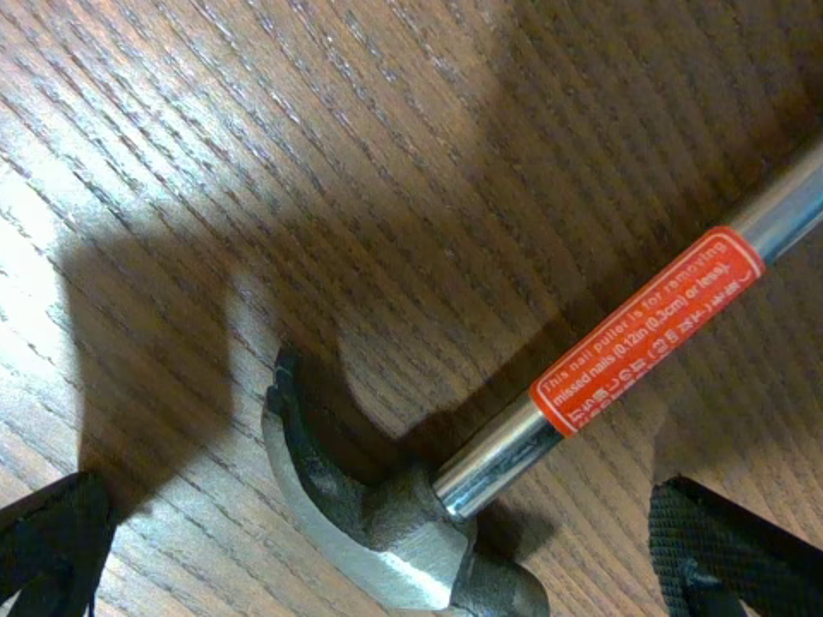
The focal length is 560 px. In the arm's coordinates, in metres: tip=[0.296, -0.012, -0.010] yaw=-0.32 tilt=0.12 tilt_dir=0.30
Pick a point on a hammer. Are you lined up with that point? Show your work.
Hammer: pixel (393, 530)
Going straight down, the gripper lands at: (374, 506)
Gap right in the picture: about 0.002 m
Gap up in the picture: about 0.003 m
Picture right, in the arm's axes = (cos(yaw), sin(yaw)) = (cos(-0.32), sin(-0.32)) = (0.949, -0.315)
Picture up, in the arm's axes = (-sin(yaw), cos(yaw)) = (0.315, 0.949)
Move = gap right * picture right + gap up * picture up = 0.002 * (0.949, -0.315) + 0.003 * (0.315, 0.949) = (0.003, 0.002) m
New position = tip + move = (0.296, -0.012) + (0.003, 0.002) = (0.299, -0.010) m
Distance to move = sqrt(0.003^2 + 0.002^2) = 0.004 m
Lined up (within 0.02 m)? 0.004 < 0.02, so yes
